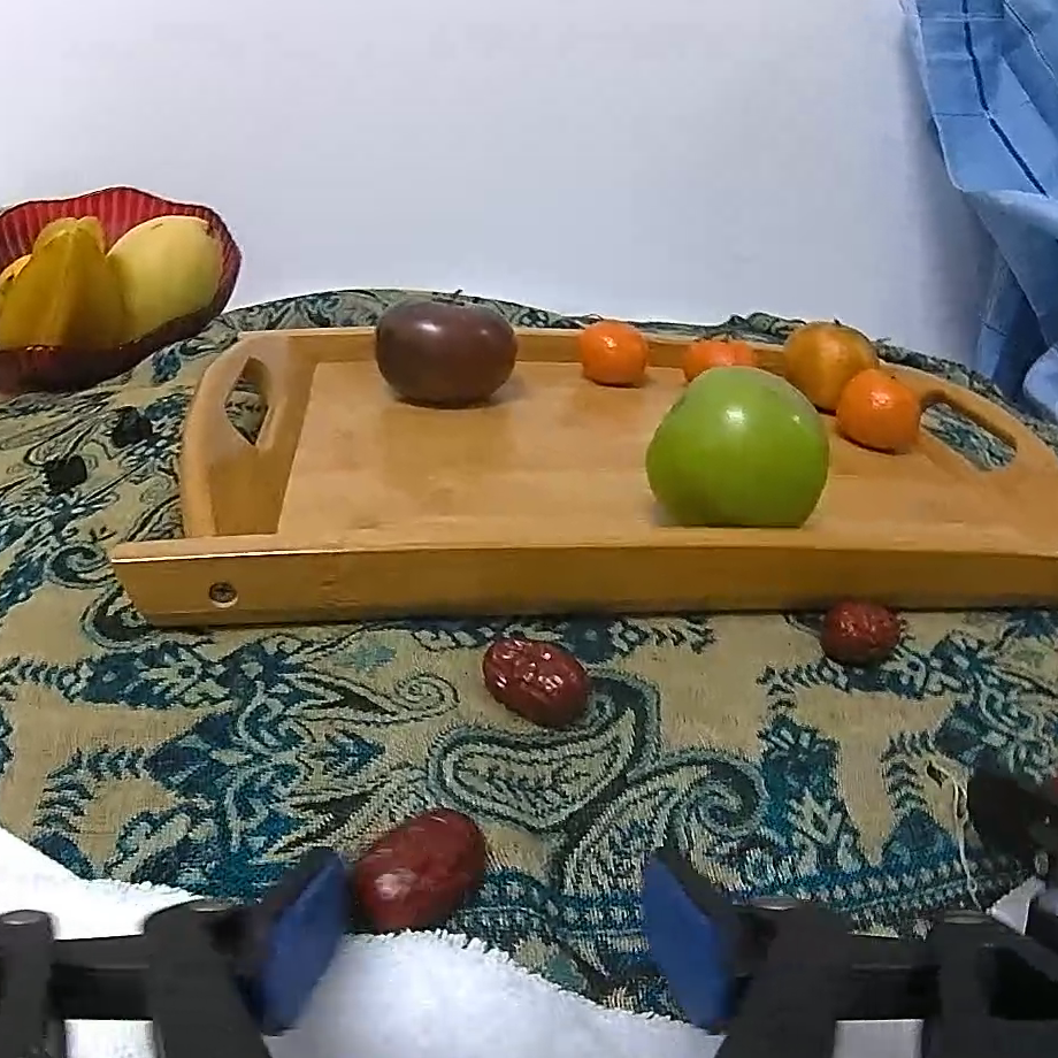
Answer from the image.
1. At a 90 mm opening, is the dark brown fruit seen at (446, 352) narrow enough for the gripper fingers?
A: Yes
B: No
A: Yes
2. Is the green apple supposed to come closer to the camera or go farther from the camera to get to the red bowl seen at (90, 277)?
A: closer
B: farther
B: farther
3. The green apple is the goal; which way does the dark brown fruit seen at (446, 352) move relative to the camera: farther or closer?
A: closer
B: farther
A: closer
